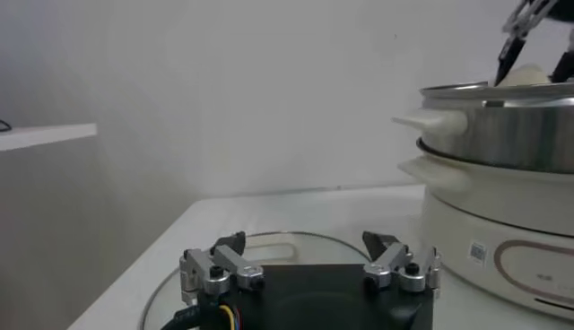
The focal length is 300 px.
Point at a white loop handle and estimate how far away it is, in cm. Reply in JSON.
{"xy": [439, 176], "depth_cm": 31.6}
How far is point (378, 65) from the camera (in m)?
0.628
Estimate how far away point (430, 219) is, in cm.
38.7
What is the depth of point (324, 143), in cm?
67.5
